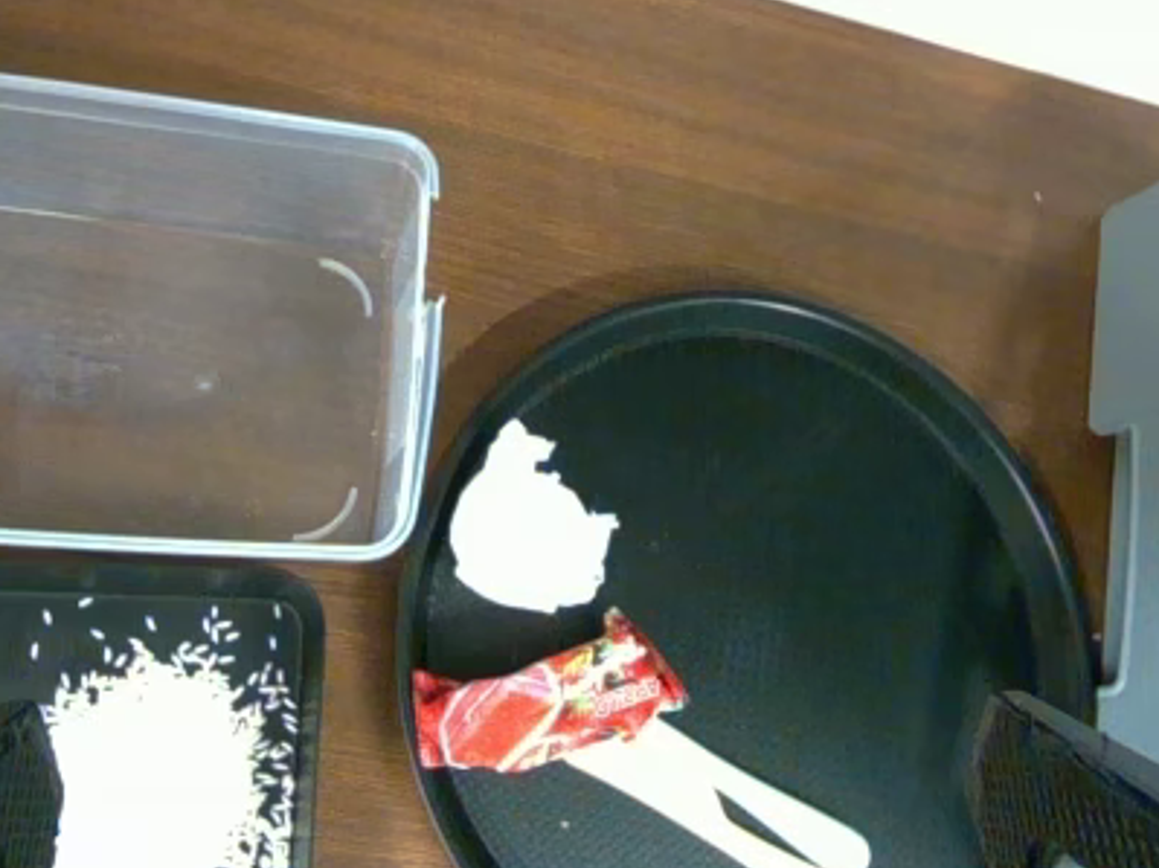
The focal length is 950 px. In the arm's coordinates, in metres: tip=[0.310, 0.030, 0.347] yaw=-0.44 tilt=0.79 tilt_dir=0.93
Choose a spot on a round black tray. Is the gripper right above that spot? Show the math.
Round black tray: pixel (840, 567)
Going straight down, the gripper lands at: (371, 722)
Gap right in the image ≈ 0.243 m
Gap up in the image ≈ 0.081 m
Image right, in the arm's axes = (cos(yaw), sin(yaw)) = (cos(-0.44), sin(-0.44)) = (0.905, -0.426)
Image up, in the arm's axes = (-sin(yaw), cos(yaw)) = (0.426, 0.905)
Move = gap right * image right + gap up * image up = 0.243 * (0.905, -0.426) + 0.081 * (0.426, 0.905) = (0.254, -0.030) m
New position = tip + move = (0.310, 0.030) + (0.254, -0.030) = (0.564, 0.000) m
Distance to move = sqrt(0.254^2 + (-0.030)^2) = 0.256 m
Lined up (within 0.02 m)? 0.256 >= 0.02, so no
